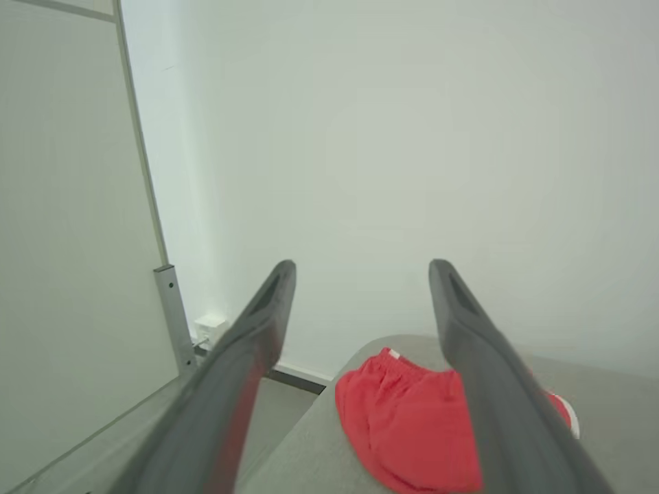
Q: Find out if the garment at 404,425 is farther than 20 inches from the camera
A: no
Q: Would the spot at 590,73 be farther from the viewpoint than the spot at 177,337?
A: no
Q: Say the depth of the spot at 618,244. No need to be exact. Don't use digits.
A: nineteen inches
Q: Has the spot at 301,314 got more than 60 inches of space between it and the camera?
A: no
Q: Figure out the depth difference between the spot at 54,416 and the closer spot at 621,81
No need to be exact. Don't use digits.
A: nine inches
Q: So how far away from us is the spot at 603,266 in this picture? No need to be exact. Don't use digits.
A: twenty inches
